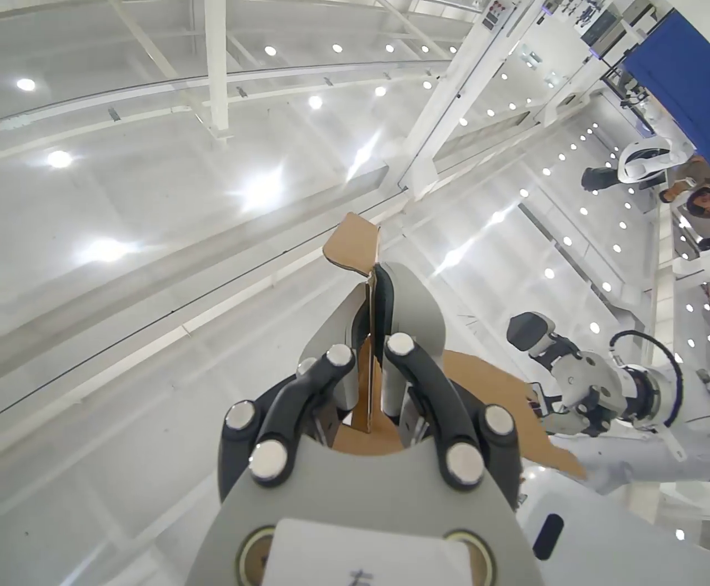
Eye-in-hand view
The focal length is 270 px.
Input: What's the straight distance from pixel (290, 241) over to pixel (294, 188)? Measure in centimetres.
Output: 90.9 centimetres
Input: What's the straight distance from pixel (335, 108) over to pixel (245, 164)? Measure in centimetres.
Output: 220.9 centimetres
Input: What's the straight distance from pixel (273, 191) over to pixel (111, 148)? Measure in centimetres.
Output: 222.8 centimetres
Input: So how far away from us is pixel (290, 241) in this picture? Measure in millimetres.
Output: 4577 millimetres
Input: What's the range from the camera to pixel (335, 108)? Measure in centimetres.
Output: 497.5 centimetres
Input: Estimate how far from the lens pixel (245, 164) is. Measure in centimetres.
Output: 419.2 centimetres
